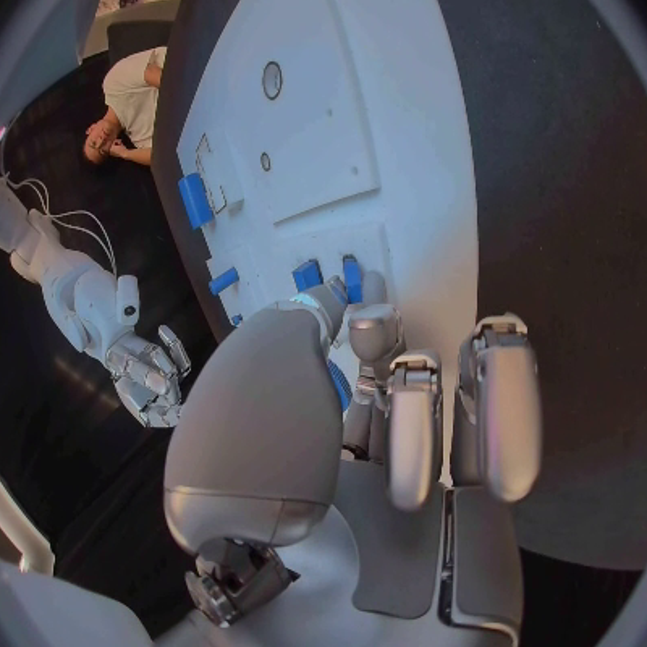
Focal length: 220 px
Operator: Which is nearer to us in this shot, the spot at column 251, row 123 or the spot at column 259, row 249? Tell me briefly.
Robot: The spot at column 251, row 123, it seems.
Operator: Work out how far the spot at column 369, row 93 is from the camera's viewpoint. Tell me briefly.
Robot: Roughly 9.2 cm.
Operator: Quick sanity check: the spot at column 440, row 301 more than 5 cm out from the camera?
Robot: yes
